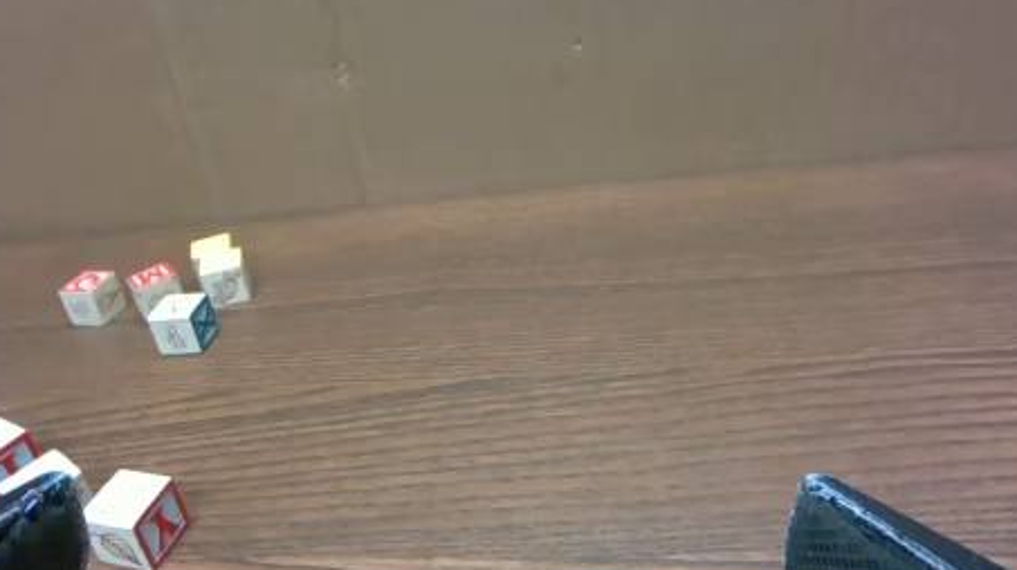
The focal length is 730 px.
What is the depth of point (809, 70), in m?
0.552
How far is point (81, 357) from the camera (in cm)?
49.9
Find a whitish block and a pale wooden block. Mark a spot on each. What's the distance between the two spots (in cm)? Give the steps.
Whitish block: at (135, 515), depth ≈ 31.6 cm
Pale wooden block: at (180, 319), depth ≈ 46.7 cm
Offset across the image ≈ 7.7 cm
Depth offset = 46.7 − 31.6 = 15.1 cm
Straight-line distance = √(offset across the image² + depth offset²) = √(7.7² + 15.1²) = 16.9 cm
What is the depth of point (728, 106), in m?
0.572
